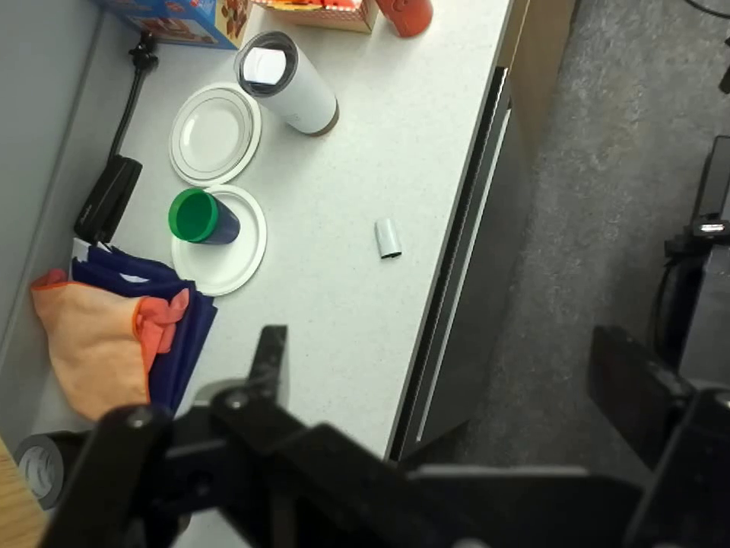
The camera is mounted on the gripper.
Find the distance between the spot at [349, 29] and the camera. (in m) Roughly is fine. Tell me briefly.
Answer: 0.83 m from the camera.
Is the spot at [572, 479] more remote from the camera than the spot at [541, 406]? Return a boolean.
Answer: false
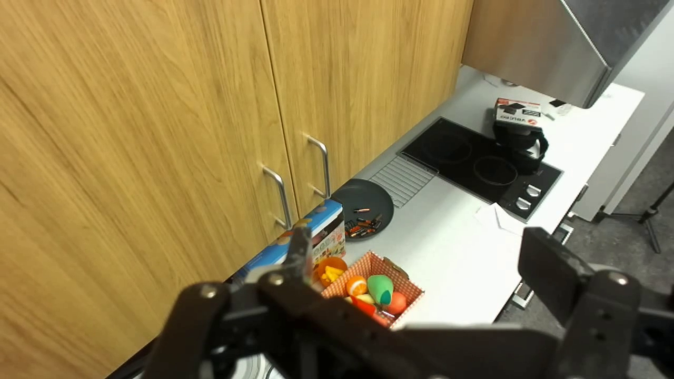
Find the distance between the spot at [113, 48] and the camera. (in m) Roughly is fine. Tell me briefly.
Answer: 0.30 m from the camera.
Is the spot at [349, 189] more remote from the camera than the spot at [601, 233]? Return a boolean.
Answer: false
